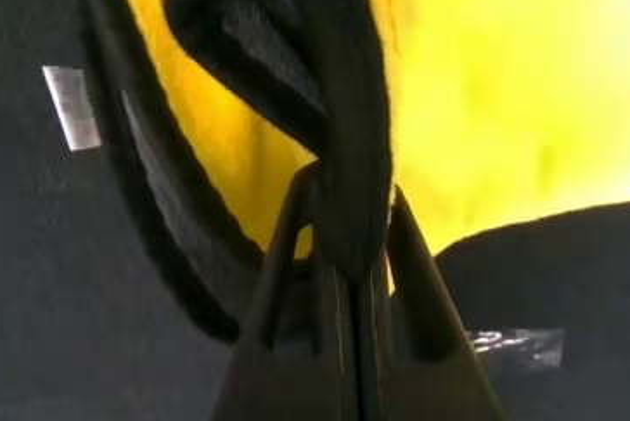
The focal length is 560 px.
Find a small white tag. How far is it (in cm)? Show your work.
Location: (64, 78)
Edge pixels: (61, 68), (88, 148)
Size in the image = √((88 - 61)² + (148 - 68)²) = 84 px
True size ≈ 2.9 cm
Distance from the camera = focal length × true size / size in the image = 560 × 2.9 / 84 = 19.3 cm
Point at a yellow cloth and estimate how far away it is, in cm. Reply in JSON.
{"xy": [618, 54], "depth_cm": 19.5}
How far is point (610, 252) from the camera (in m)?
0.242
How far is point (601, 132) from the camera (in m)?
0.206
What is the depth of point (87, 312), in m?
0.237
